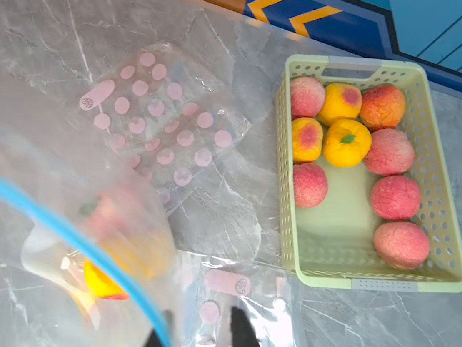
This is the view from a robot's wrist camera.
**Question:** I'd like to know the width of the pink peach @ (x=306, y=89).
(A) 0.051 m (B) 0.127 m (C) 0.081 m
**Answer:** (A)

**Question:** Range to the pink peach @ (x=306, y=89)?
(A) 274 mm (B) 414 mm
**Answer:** (B)

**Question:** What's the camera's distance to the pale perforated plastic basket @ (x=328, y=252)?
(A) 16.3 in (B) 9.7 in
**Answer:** (A)

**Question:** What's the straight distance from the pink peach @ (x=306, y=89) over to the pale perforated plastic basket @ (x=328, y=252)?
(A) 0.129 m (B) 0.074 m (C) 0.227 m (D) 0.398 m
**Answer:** (C)

